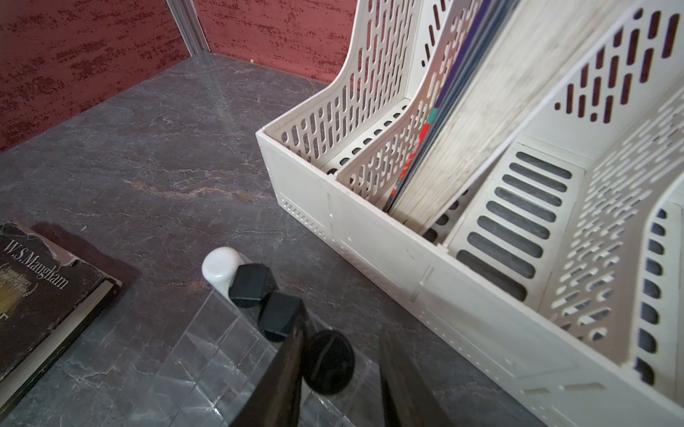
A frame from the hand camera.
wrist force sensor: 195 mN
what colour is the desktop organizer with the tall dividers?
white
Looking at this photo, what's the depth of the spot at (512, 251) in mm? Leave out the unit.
219
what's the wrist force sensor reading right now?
the wrist force sensor reads 195 mN.
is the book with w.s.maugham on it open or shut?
shut
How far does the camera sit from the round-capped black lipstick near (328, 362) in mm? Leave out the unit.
85
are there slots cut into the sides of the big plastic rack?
yes, lots of them
